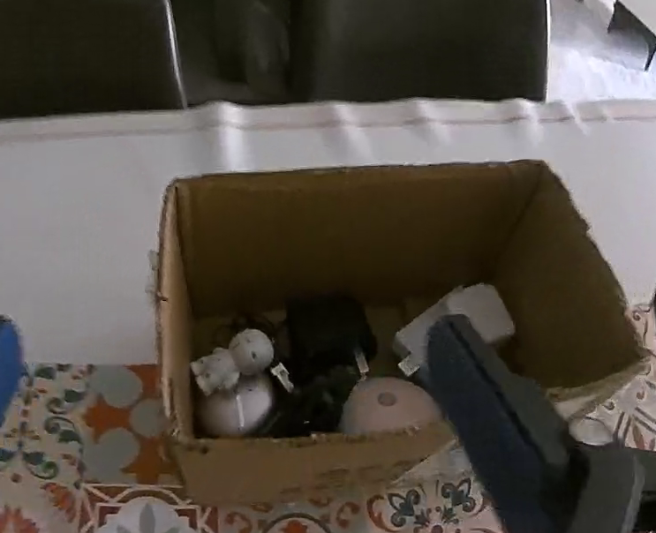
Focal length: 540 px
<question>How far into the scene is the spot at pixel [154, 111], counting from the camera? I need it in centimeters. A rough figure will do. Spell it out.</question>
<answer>fifty-five centimetres</answer>
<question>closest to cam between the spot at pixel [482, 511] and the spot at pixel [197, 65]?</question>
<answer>the spot at pixel [482, 511]</answer>
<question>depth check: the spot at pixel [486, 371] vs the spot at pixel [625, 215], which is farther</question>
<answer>the spot at pixel [625, 215]</answer>
